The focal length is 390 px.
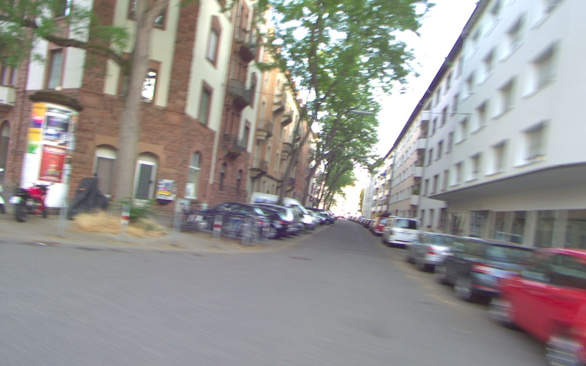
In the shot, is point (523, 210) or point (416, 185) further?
point (416, 185)

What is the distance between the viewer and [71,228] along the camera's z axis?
1151 centimetres

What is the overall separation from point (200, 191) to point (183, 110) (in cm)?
556

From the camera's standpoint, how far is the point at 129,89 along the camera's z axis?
1278 centimetres

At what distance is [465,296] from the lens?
8812mm

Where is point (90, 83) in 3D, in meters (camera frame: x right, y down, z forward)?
(-9.82, -4.64, 19.13)

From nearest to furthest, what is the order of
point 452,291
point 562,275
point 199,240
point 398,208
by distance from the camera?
point 562,275 < point 452,291 < point 199,240 < point 398,208

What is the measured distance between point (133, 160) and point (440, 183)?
24400 millimetres

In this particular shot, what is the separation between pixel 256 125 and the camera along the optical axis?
118 ft

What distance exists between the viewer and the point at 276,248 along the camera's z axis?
52.6 ft

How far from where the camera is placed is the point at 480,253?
882 cm

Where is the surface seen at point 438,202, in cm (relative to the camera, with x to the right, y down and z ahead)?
(1127, 147, 3066)

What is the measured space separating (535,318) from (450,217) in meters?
21.9

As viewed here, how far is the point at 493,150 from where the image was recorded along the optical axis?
19648 mm

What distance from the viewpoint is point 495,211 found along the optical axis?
18.2 m

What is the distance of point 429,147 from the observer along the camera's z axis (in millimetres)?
38136

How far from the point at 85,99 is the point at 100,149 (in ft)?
8.00

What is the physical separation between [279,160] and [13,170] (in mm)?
29139

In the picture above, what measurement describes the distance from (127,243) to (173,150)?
10.8 meters

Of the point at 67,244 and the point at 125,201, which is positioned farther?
the point at 125,201

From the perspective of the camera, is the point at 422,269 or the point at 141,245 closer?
the point at 141,245

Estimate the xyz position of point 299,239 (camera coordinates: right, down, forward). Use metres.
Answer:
(0.39, 3.16, 22.73)

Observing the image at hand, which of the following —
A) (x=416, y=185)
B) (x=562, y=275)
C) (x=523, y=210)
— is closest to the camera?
(x=562, y=275)
